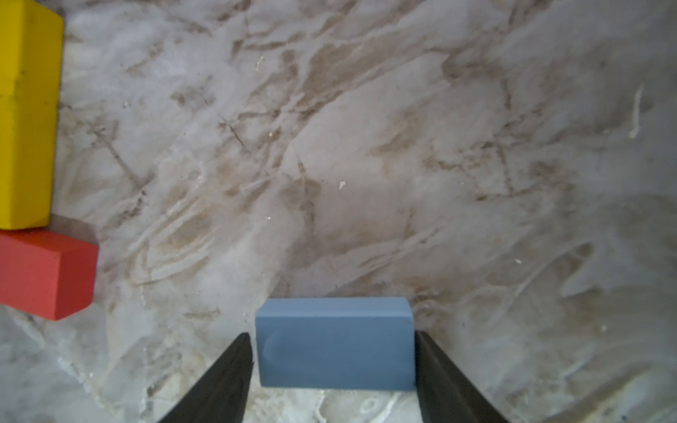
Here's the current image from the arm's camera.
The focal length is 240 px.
Input: Could you work out the distance between the spot at pixel (252, 67) and the spot at pixel (365, 264)?
1: 23 centimeters
2: 6 centimeters
3: 15 centimeters
4: 9 centimeters
Output: 4
Input: Report the depth value at the spot at pixel (154, 179).
1: 7 centimeters
2: 11 centimeters
3: 5 centimeters
4: 3 centimeters
Output: 2
Input: Calculate the distance from the spot at pixel (154, 179) to the spot at pixel (562, 199).
1: 17 centimeters
2: 30 centimeters
Output: 1
